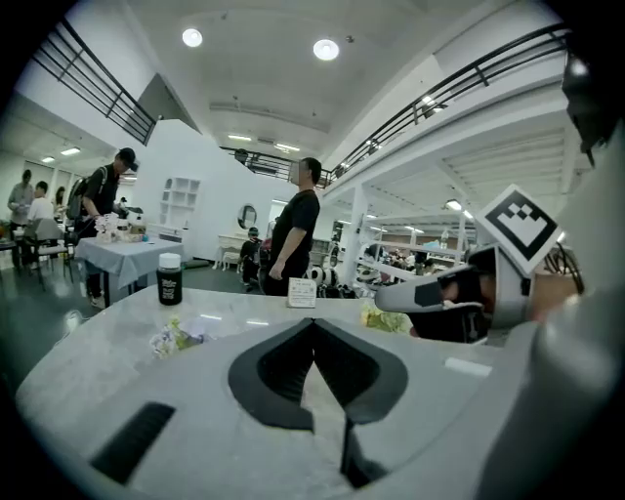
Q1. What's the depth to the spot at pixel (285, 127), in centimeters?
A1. About 562.1 centimeters.

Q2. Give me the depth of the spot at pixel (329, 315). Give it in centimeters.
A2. The camera is 54.1 centimeters from the spot at pixel (329, 315).

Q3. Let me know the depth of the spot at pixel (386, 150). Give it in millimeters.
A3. Approximately 2108 millimeters.

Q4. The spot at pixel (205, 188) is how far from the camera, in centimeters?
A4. 280.6 centimeters.

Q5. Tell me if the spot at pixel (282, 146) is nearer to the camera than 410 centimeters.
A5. nope

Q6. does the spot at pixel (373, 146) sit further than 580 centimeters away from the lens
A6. nope

